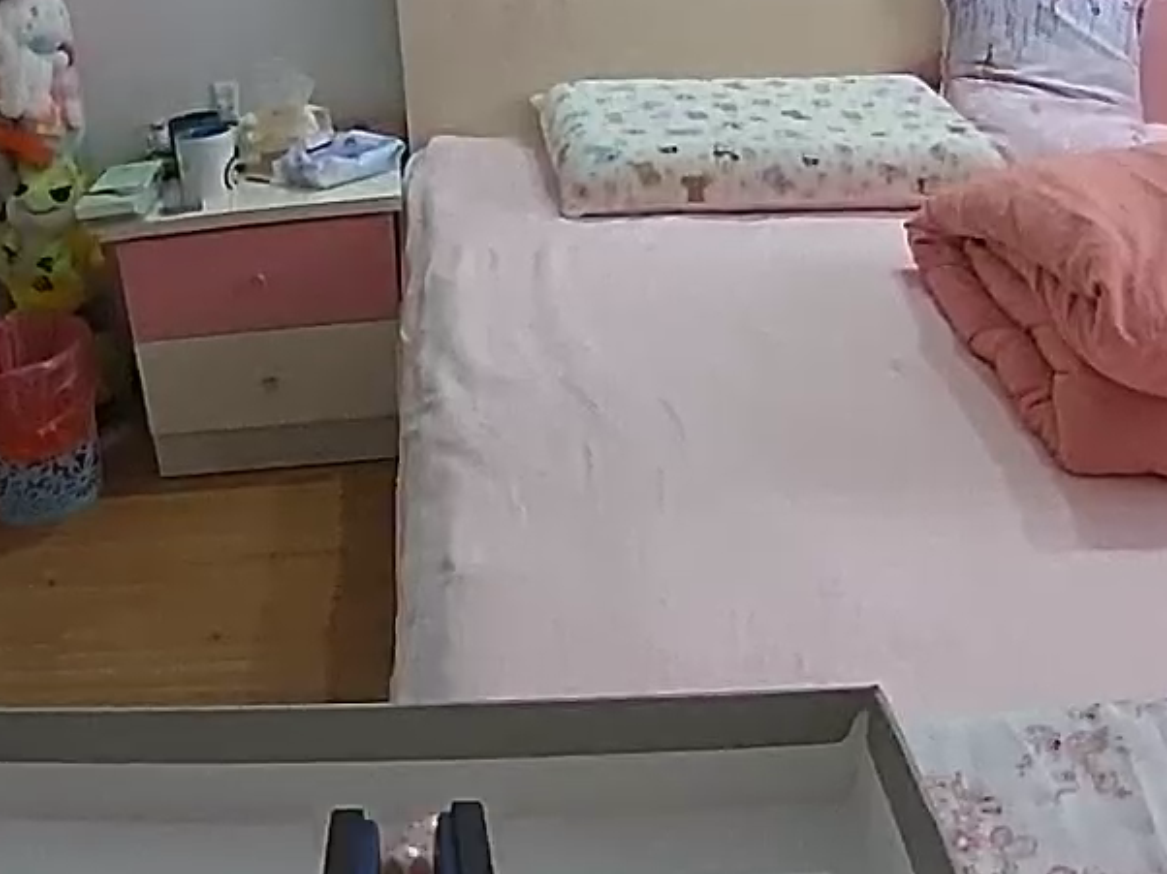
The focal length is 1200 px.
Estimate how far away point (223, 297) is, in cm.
182.0
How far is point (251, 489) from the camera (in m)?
1.936
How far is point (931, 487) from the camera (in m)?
0.963
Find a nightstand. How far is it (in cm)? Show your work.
Pixel: (264, 312)
Edges: (244, 180), (266, 468)
Size in the image = √((266 - 244)² + (468 - 180)²) = 289 px
Actual size ≈ 47.1 cm
Depth = focal length · actual size / size in the image = 1200 · 47.1 / 289 = 195.6 cm
